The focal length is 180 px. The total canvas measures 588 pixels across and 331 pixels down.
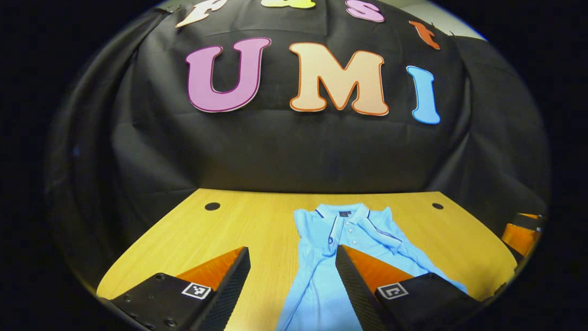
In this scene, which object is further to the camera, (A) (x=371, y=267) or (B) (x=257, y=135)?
(B) (x=257, y=135)

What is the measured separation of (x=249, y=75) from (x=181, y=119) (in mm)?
285

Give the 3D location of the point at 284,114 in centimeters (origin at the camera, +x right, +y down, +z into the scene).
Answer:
(-2.9, -17.7, 50.1)

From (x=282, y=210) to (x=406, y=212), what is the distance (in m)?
0.400

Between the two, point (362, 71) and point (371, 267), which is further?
point (362, 71)

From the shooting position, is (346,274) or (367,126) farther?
(367,126)

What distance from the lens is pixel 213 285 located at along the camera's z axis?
68mm

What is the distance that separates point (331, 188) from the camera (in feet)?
1.965

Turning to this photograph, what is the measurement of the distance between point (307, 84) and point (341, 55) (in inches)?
6.98

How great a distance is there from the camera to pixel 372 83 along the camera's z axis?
1.522ft

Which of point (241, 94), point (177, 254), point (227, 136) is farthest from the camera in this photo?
point (227, 136)

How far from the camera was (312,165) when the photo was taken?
56.5 cm

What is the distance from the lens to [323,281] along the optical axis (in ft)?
0.758

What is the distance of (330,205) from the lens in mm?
513

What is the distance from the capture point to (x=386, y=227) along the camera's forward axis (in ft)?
1.237

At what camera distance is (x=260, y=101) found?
48.5 centimetres

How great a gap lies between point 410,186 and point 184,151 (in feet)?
2.956

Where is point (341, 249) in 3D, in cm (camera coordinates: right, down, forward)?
(4.1, 8.3, 13.0)

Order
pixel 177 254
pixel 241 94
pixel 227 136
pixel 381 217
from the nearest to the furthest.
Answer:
pixel 177 254, pixel 381 217, pixel 241 94, pixel 227 136

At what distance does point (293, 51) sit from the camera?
1.430 ft

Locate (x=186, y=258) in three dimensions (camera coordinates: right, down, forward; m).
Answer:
(-0.228, 0.215, 0.255)

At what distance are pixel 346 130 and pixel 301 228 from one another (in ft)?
1.178

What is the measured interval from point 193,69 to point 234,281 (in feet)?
2.171
